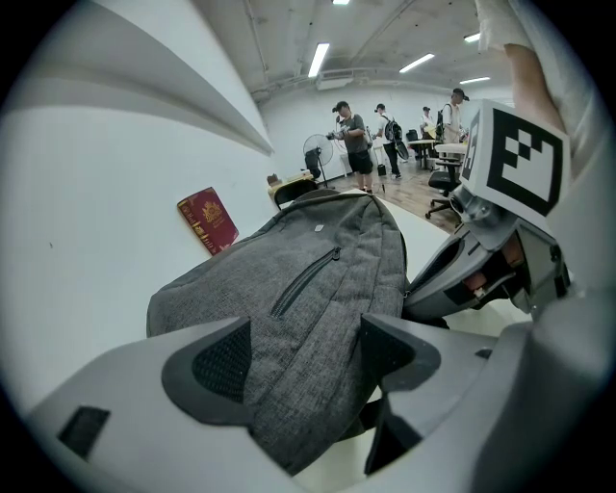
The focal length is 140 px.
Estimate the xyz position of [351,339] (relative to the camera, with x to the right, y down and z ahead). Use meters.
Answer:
(0.035, 0.074, 0.101)

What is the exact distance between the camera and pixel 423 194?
2028 mm

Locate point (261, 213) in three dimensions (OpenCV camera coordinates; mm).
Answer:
(-411, -292, 1251)

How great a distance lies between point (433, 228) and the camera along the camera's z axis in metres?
0.245

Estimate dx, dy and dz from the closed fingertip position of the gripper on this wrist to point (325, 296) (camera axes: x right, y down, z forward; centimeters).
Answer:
(1.2, 0.0, 4.0)

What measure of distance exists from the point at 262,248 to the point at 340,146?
5094mm

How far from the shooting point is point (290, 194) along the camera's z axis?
4.705 ft

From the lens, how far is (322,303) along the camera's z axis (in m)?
0.140

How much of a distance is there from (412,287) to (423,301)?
1.41 inches

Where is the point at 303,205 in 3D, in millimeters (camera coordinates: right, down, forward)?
(-10, -110, 387)

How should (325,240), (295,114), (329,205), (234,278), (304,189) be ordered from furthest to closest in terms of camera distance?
(295,114) > (304,189) > (329,205) > (325,240) > (234,278)

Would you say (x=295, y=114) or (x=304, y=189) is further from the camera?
(x=295, y=114)

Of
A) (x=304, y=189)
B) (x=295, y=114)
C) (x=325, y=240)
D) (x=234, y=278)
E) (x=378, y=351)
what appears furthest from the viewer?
(x=295, y=114)

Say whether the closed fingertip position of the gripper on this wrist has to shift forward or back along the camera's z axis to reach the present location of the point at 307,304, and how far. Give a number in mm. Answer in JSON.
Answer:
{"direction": "forward", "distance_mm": 24}

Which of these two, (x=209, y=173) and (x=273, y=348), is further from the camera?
(x=209, y=173)

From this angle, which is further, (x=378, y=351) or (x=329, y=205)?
(x=329, y=205)

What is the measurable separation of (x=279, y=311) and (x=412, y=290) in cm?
14.0

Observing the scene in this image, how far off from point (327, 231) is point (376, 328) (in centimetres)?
24.9

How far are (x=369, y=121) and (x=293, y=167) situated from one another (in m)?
2.710

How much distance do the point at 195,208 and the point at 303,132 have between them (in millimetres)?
4594

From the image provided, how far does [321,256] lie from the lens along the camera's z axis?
0.708 ft

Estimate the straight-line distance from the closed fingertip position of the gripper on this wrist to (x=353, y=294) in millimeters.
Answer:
54

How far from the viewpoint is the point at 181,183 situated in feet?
1.286

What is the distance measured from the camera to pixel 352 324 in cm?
11.3

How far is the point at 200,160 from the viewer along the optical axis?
530 millimetres

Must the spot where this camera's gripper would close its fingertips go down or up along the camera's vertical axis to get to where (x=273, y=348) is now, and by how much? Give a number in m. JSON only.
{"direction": "down", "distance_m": 0.023}

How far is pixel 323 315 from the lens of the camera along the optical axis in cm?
12.8
